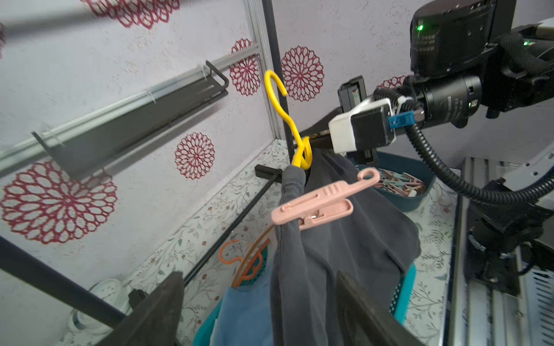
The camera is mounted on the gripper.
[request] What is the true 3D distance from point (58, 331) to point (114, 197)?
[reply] 0.356 m
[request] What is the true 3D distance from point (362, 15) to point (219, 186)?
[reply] 0.738 m
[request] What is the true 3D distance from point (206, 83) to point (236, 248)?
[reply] 0.503 m
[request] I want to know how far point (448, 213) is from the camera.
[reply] 0.501 m
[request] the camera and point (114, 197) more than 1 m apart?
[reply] no
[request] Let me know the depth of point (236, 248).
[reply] 0.570 m
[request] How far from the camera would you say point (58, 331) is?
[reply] 0.511 m
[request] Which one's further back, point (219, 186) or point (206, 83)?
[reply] point (219, 186)
